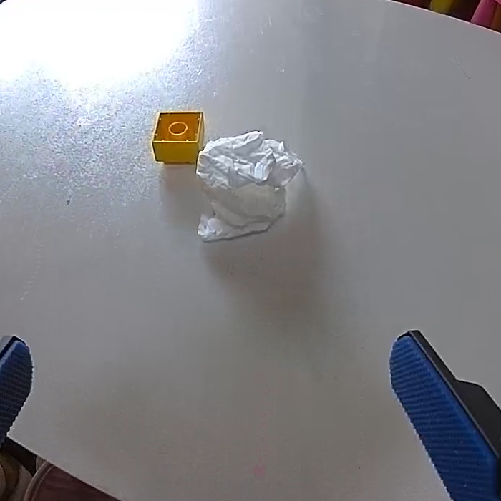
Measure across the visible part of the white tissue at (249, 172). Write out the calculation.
True size ≈ 6.2 cm
Edge pixels: (248, 132), (251, 233)
Size in pixels = √((251 − 248)² + (233 − 132)²) = 101 px
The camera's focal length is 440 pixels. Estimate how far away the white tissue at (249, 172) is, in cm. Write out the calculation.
Depth = focal length × true size ÷ size in pixels = 440 × 6.2 ÷ 101 = 27.0 cm
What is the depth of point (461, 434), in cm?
7.1
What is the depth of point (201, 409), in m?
0.206
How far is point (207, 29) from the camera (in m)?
0.413
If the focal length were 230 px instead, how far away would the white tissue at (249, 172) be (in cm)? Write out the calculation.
Depth = focal length × true size ÷ size in pixels = 230 × 6.2 ÷ 101 = 14.1 cm
